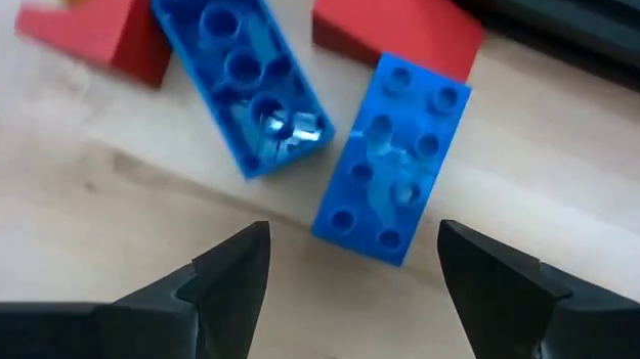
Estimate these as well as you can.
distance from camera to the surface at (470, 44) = 120mm
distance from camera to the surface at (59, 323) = 34mm
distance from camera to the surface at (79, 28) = 94mm
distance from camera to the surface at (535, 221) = 126mm
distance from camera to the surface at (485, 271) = 78mm
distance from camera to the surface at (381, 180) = 105mm
